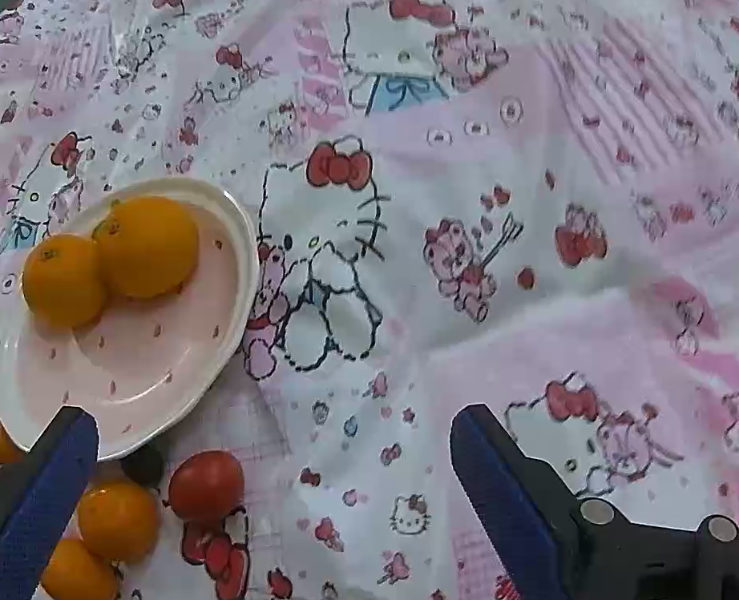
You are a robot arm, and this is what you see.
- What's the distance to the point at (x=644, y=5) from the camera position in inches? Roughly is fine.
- ~10in.
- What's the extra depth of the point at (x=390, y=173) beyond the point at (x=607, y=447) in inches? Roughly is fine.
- ~3in.
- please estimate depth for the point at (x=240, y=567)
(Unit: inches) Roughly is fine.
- ~8in.
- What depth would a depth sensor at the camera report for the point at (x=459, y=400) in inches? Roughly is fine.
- ~8in.
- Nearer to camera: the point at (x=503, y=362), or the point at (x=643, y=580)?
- The point at (x=643, y=580).
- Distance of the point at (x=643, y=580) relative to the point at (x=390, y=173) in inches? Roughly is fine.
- ~9in.
